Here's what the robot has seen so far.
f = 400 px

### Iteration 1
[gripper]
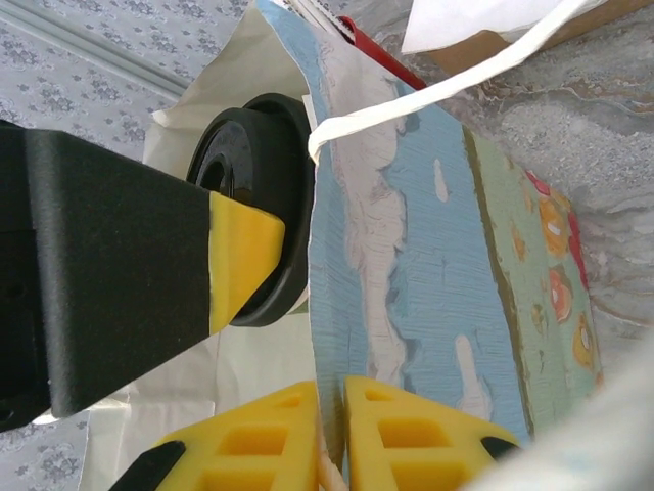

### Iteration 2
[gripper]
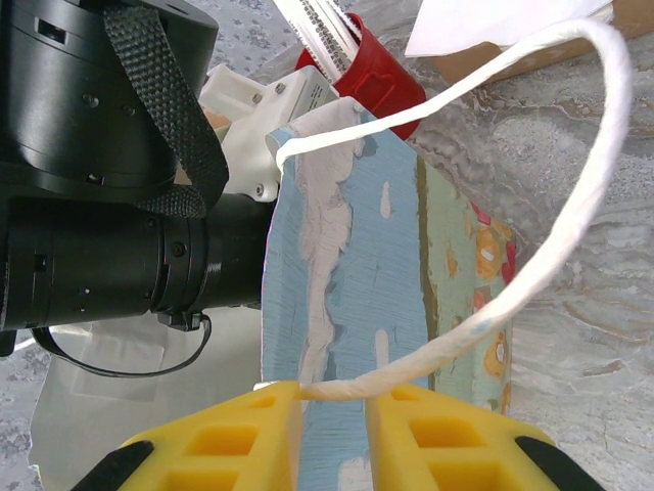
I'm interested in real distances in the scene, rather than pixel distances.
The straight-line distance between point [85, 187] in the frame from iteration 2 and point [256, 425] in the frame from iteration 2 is 9.0cm.
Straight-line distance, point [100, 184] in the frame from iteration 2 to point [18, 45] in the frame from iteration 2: 3.9cm.
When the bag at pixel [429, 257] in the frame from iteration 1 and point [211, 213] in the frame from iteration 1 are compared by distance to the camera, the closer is point [211, 213] in the frame from iteration 1.
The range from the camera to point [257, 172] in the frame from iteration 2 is 20.2cm.
